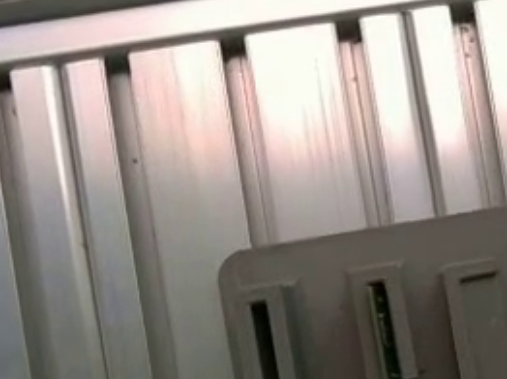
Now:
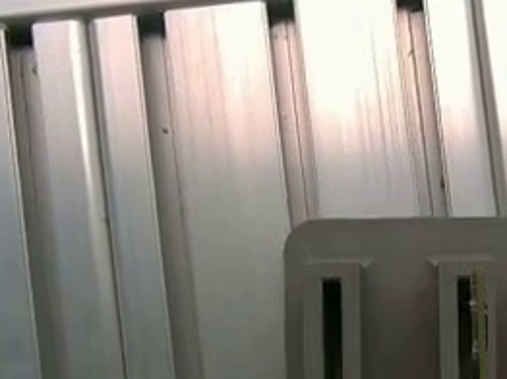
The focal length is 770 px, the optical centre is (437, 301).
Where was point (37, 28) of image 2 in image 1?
[14, 73]
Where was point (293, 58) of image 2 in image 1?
[247, 89]
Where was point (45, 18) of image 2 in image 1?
[20, 65]
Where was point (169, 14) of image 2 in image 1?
[132, 55]
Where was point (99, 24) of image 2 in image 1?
[70, 67]
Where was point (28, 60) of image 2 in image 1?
[8, 103]
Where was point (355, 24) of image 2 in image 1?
[300, 56]
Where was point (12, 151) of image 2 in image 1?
out of view
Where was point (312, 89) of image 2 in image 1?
[264, 117]
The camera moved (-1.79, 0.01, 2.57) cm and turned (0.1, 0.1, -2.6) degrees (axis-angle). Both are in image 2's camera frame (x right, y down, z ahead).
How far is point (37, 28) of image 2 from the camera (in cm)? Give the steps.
Same point in image 1: (14, 73)
Lens distortion: too large to triangulate
Depth ≈ 23.2 cm
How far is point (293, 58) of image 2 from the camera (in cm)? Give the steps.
Same point in image 1: (247, 89)
Lens distortion: small
With the camera's turn undone = (247, 89) rotated by (-0.1, -0.1, 2.6) degrees = (255, 82)
Disparity in x = 255 - 293 = -38 px
Pixels from centre = 255 - 437 = -182 px
Depth = (focal length * move right - pixels from centre * move ahead) / disparity = (770 * (-1.79) - (-182) * 2.57) / (-38) = (-1378.3 - (-467.74)) / (-38) = -910.56 / (-38) = 24.0 cm
